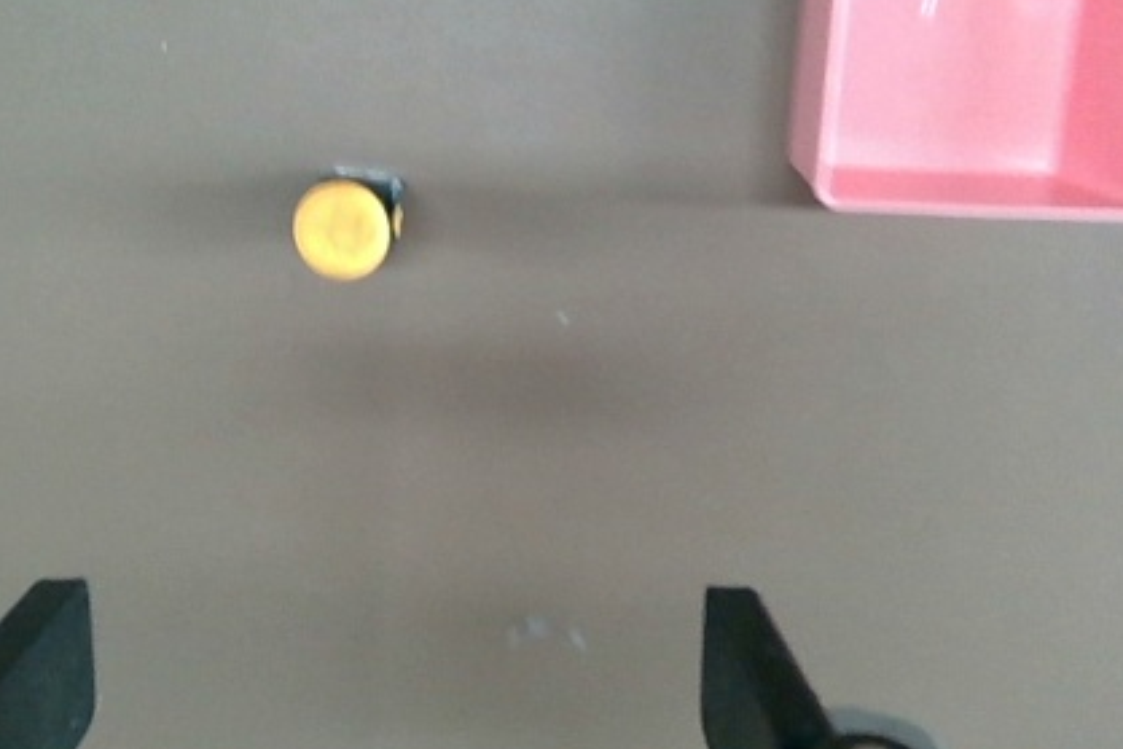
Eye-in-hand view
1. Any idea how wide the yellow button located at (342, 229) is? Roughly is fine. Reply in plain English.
Looks like 4 cm.
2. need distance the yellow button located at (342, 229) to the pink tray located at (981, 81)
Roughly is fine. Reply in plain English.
~31 cm
